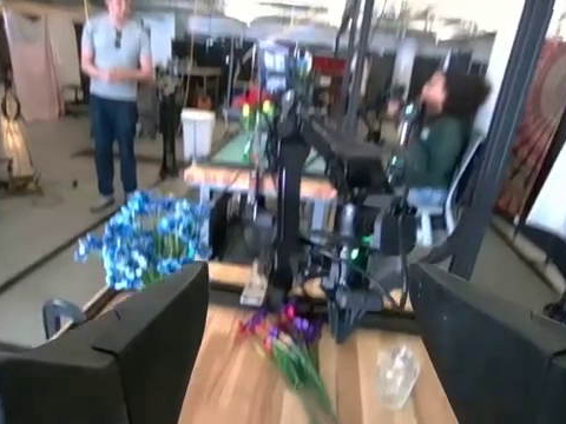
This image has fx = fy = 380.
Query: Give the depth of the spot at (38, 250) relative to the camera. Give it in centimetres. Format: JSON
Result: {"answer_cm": 268.0}
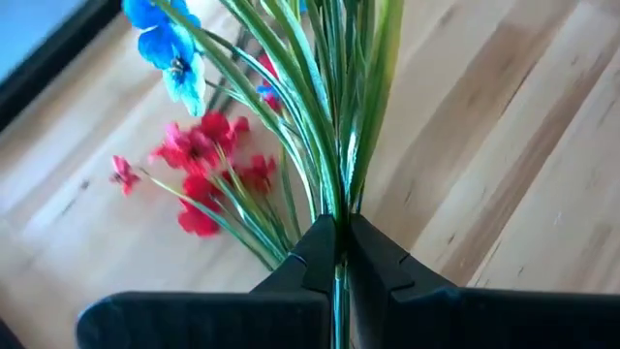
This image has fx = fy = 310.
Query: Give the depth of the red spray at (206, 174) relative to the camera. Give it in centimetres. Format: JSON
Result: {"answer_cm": 24.2}
